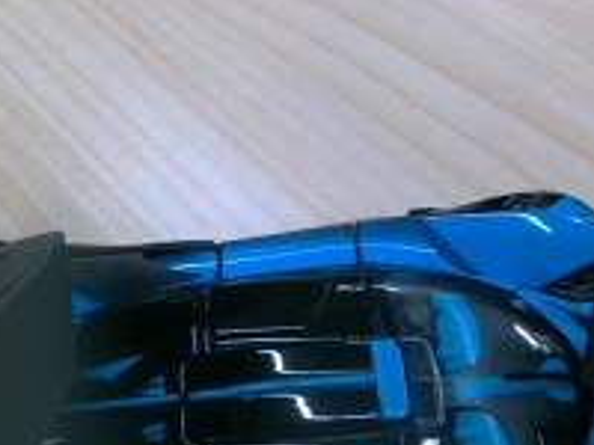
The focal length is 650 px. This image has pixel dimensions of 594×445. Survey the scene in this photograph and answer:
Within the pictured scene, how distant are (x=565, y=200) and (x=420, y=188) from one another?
0.039 metres

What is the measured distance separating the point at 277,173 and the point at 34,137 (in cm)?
6.2

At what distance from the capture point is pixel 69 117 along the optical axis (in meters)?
0.160

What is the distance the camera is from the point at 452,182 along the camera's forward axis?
0.146 meters

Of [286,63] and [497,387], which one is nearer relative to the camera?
[497,387]

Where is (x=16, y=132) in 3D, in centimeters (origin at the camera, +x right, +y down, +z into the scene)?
(-7.0, -2.3, 15.9)

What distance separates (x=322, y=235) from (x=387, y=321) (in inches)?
0.88

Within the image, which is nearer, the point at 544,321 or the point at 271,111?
the point at 544,321

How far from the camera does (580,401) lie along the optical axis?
3.88 inches

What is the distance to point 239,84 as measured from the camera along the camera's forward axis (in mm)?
162

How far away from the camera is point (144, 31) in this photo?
0.173 metres

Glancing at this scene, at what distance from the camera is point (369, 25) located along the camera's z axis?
169 millimetres

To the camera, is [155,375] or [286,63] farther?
[286,63]

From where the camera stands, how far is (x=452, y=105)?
15.6cm

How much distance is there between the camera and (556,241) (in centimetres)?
11.0

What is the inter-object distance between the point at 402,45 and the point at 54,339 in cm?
11.9

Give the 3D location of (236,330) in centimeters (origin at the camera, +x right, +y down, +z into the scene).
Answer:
(-0.9, 1.6, 9.6)

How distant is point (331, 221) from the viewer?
0.143m

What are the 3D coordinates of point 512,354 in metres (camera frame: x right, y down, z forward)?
(0.034, 0.021, 0.102)

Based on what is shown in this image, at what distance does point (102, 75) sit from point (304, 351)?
0.106 m
